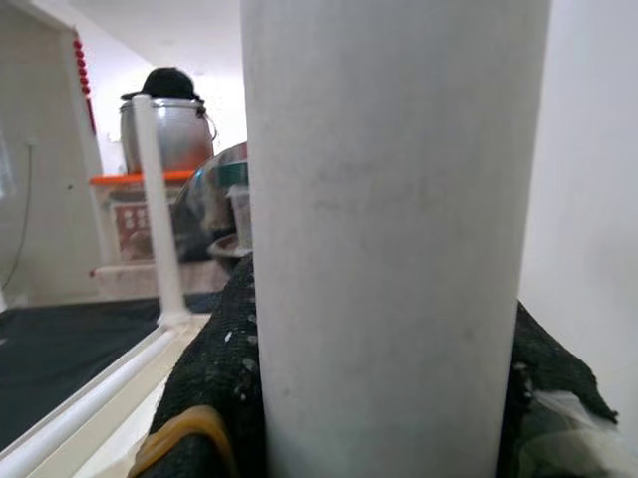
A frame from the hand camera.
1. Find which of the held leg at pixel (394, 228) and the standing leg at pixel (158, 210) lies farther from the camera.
the standing leg
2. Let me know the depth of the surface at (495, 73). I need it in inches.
2.1 inches
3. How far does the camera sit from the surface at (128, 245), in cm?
117.5 centimeters
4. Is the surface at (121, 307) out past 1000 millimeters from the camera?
no
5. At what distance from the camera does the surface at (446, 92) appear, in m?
0.052 meters
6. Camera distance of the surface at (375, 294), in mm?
53 millimeters
